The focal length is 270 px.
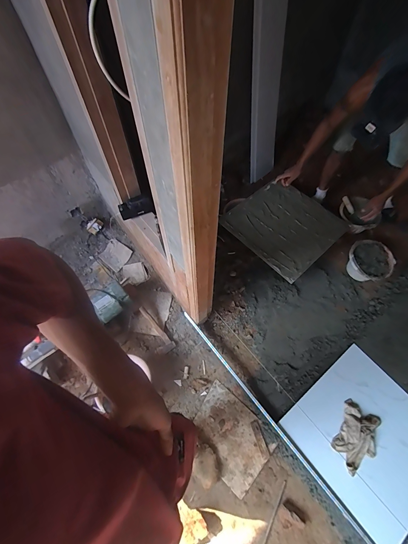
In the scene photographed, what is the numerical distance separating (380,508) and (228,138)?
2050 mm

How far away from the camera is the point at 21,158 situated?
3.758 feet

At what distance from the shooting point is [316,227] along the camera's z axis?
5.145 ft

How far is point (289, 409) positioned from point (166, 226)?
1.025 meters

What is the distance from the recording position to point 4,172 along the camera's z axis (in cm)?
115.1

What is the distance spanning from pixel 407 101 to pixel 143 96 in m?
0.923

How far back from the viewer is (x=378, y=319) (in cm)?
143.5

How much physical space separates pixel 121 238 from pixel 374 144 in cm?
130.0

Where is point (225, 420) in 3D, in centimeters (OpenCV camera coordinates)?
(10.1, 70.1, 128.4)

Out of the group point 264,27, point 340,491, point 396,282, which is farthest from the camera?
point 396,282

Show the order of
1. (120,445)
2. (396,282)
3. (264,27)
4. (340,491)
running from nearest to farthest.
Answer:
(120,445), (340,491), (264,27), (396,282)

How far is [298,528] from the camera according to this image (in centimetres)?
110.2

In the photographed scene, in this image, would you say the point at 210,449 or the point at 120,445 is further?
the point at 210,449

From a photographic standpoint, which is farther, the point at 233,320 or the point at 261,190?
the point at 261,190

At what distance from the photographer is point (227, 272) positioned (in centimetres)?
162.2

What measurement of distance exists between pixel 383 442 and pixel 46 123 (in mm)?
1977

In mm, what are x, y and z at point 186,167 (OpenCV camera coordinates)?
(-35, -209, 536)

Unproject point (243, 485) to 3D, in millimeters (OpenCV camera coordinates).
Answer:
(171, 918, 1172)

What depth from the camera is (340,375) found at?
1.314 meters

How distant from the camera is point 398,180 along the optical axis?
1281 mm

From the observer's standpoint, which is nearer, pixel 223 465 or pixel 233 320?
pixel 223 465

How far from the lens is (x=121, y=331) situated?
1.425 metres

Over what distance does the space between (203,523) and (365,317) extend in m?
1.218
